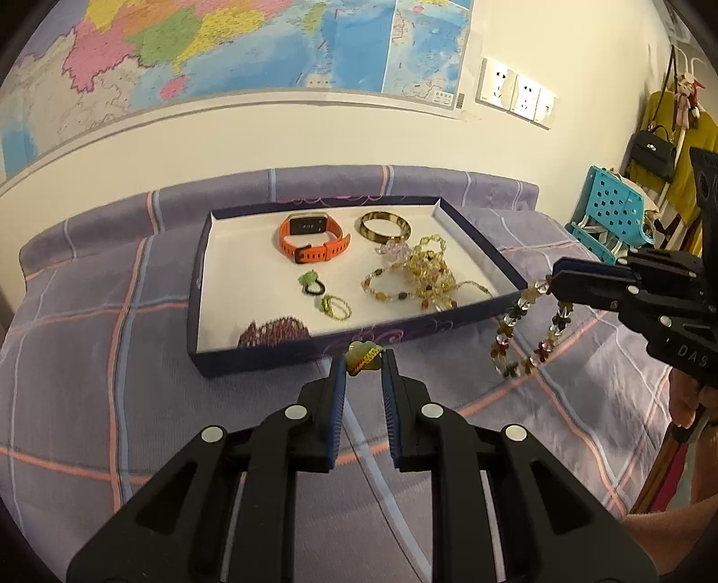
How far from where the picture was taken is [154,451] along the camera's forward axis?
115mm

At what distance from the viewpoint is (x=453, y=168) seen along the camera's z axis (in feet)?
1.454

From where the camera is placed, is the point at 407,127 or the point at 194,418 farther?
the point at 407,127

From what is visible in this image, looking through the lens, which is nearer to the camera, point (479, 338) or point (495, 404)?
point (495, 404)

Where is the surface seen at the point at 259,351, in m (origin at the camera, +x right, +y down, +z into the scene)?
(-0.064, 0.039, 0.161)

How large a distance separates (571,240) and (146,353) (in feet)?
2.107

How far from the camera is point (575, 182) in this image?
23.92 inches

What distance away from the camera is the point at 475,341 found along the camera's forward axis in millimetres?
220

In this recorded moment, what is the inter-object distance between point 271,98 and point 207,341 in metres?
0.291

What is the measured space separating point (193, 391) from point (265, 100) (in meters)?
0.326

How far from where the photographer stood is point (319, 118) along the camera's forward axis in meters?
0.314

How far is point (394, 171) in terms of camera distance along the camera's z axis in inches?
15.33

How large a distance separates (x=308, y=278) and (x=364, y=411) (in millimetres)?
122

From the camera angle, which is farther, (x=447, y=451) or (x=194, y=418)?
(x=194, y=418)

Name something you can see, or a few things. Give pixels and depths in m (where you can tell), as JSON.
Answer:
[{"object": "map", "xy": [224, 49]}, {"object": "blue plastic chair", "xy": [610, 210]}, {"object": "orange watch", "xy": [311, 237], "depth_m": 0.292}, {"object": "brown bangle", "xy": [385, 226]}, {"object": "dark blue jewelry tray", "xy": [313, 354], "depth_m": 0.182}, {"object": "multicoloured bead bracelet", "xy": [530, 334]}]

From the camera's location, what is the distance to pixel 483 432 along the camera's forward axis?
72 mm

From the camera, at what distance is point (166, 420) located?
13.3cm

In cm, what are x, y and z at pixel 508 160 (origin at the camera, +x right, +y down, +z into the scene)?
(30.6, -26.9, 47.0)
